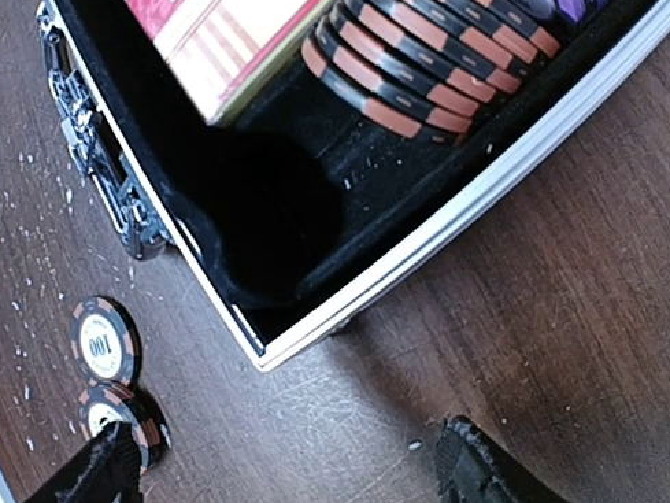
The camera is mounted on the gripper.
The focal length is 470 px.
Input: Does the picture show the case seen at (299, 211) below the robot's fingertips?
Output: no
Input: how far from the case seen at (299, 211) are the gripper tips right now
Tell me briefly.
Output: roughly 58 millimetres
